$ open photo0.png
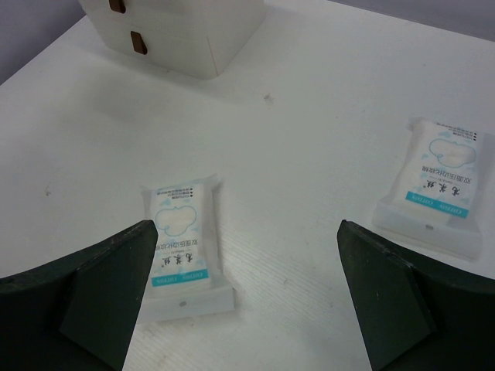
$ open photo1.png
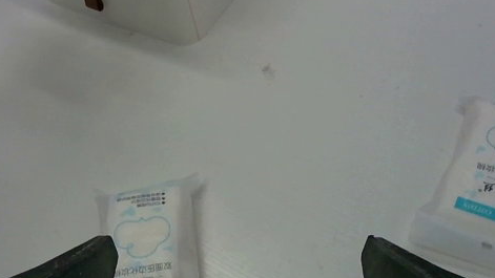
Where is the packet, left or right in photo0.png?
right

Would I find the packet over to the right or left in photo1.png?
right

